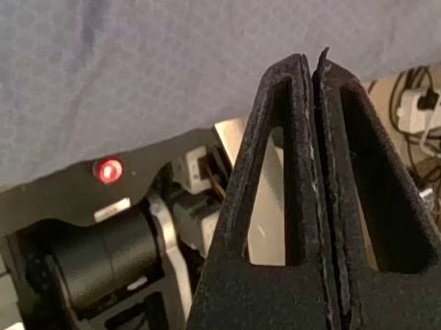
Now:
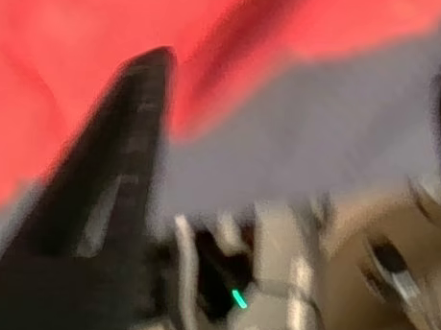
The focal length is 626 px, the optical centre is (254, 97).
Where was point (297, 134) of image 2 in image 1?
out of view
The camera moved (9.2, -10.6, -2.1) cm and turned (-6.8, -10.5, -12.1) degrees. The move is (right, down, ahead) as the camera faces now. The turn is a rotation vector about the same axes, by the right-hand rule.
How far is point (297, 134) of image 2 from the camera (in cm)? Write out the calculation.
Same point in image 1: out of view, so can't triangulate
Depth by eye: about 31.6 cm
